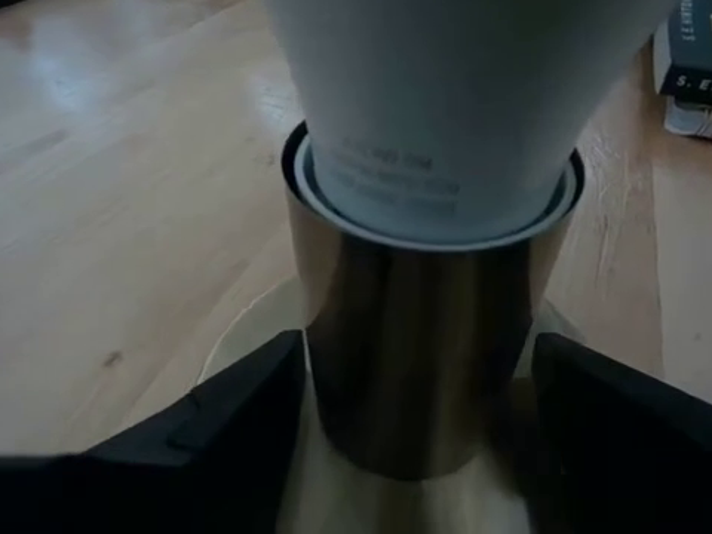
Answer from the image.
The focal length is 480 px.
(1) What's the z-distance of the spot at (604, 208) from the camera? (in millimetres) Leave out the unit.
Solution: 184
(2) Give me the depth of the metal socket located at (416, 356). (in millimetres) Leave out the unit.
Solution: 82
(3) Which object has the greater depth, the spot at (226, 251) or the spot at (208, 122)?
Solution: spot at (208, 122)
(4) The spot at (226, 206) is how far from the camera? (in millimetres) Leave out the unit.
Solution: 193
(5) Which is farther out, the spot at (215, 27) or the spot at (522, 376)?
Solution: spot at (215, 27)
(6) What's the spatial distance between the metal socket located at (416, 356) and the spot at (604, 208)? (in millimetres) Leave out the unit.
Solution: 139
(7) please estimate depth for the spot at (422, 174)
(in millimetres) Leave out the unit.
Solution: 61
